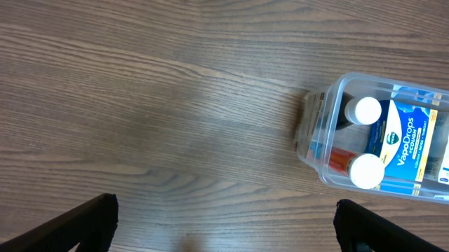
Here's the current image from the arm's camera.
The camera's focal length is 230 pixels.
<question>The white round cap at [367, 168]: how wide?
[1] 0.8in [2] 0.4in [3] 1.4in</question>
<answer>3</answer>
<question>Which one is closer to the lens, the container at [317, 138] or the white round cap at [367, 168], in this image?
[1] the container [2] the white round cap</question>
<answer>2</answer>
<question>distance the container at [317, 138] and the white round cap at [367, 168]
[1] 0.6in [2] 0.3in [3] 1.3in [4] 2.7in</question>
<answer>4</answer>
